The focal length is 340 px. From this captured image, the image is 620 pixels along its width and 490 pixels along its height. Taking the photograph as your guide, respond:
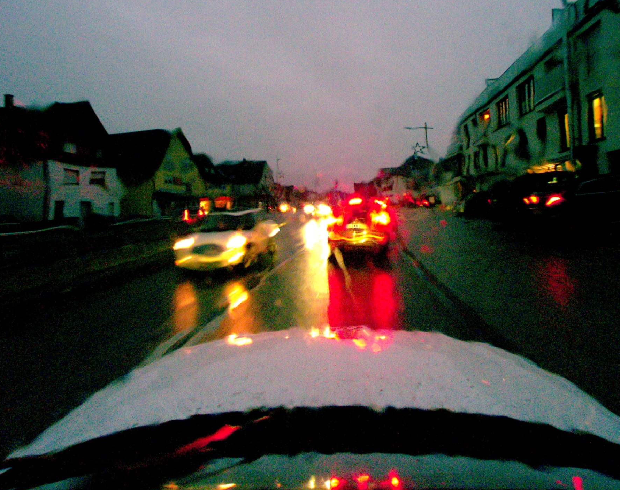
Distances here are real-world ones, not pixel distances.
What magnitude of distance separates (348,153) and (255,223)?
349 centimetres

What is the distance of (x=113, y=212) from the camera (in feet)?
126

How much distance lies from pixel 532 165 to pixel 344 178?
18.5 meters

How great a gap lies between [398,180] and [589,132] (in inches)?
2422

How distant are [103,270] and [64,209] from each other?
1196 inches

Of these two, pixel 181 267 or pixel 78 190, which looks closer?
pixel 181 267

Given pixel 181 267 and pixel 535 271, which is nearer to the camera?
pixel 535 271

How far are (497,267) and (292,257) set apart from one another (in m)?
5.22

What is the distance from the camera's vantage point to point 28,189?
3077 centimetres

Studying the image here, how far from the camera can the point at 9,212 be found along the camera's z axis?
31.3 m

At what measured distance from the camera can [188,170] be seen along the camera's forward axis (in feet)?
164

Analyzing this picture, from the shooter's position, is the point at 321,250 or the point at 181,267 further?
the point at 321,250

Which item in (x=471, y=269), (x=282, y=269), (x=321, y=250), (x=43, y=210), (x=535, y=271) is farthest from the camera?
(x=43, y=210)

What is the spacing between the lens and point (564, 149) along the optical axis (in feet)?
58.1

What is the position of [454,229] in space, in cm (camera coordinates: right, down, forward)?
(626, -65, 1423)

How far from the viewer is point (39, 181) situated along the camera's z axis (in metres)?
30.6

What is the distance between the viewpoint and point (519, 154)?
22651 mm

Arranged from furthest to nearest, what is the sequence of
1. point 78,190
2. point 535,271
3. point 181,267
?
point 78,190 → point 181,267 → point 535,271

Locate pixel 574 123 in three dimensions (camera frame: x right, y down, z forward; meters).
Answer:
(13.89, -6.22, 16.19)

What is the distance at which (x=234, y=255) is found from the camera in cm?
841

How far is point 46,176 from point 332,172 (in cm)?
3222

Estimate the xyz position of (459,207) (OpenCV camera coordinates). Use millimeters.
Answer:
(10176, -2482, 22094)

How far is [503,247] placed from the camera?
922cm
